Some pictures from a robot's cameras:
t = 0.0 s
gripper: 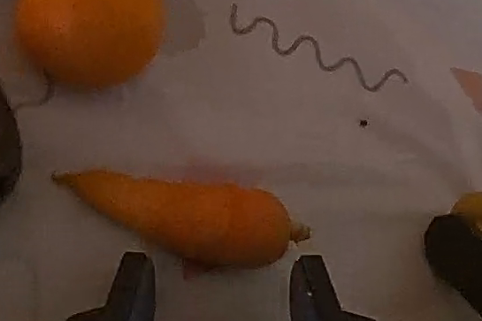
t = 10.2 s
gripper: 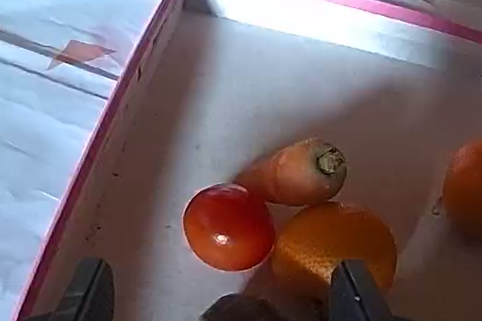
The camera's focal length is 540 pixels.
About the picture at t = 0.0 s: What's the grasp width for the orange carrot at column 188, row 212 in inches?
approximately 0.8 inches
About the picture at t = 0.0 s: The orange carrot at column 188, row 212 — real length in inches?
approximately 2.3 inches
